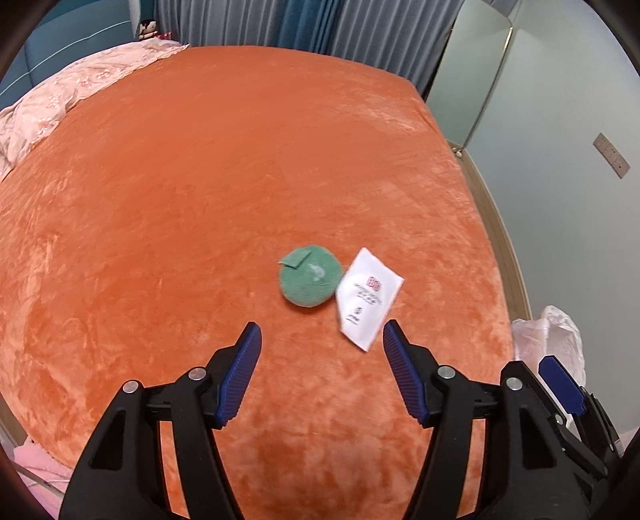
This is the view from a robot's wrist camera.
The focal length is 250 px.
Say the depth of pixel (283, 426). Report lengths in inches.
8 in
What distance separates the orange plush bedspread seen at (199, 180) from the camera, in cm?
34 cm
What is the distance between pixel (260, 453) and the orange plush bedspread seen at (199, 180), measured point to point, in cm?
37 cm
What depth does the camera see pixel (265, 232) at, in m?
0.31 m
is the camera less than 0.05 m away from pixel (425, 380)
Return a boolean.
false
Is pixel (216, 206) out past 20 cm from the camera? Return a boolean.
true
